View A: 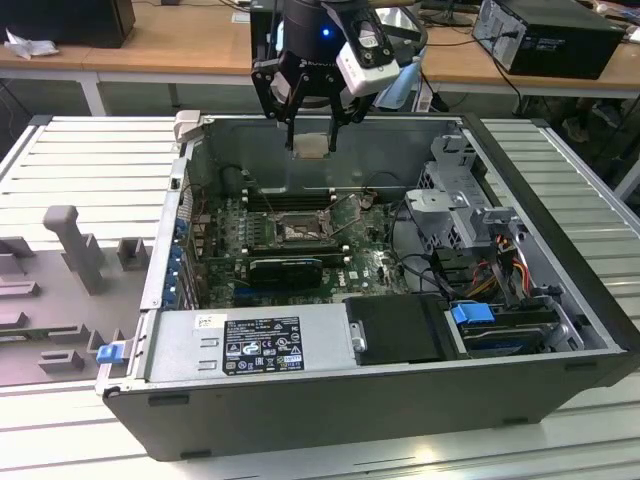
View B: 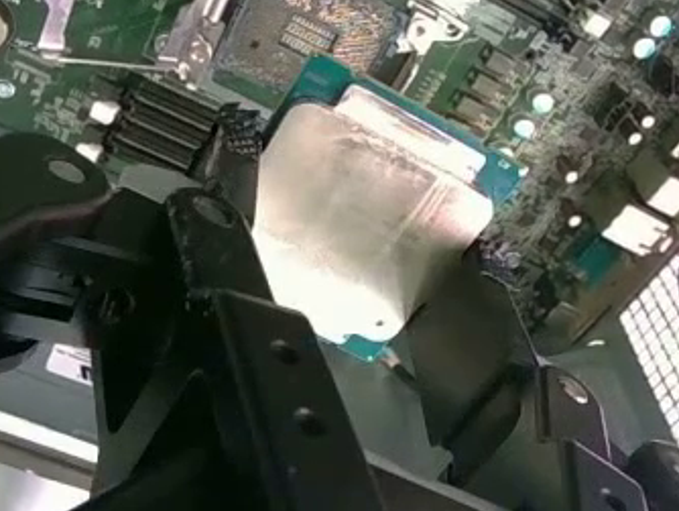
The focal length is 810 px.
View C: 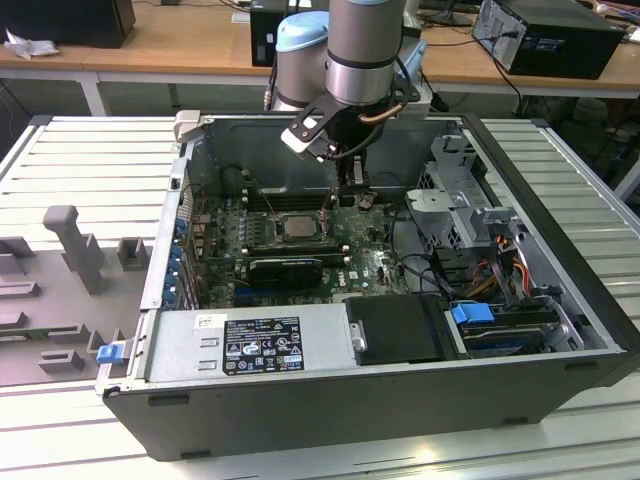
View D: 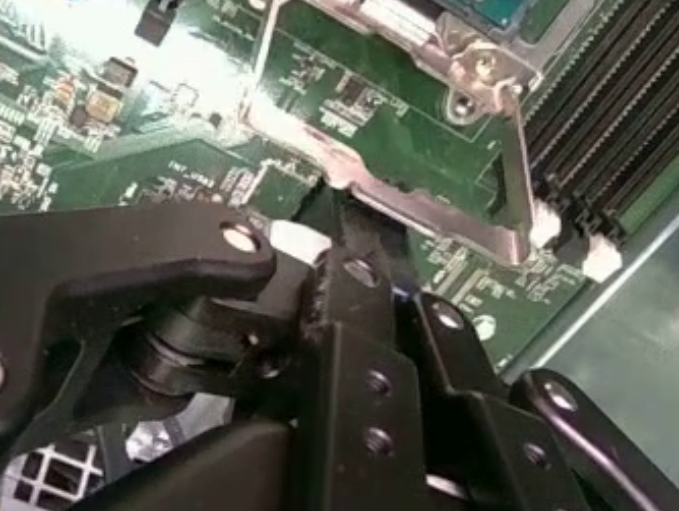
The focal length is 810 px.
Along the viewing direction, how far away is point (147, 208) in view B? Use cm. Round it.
11 cm
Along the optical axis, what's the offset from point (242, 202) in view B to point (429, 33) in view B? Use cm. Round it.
18 cm
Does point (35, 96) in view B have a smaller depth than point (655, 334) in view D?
no
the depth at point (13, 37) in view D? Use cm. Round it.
19 cm
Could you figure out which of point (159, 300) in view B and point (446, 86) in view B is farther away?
point (446, 86) in view B
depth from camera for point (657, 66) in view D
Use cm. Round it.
19 cm
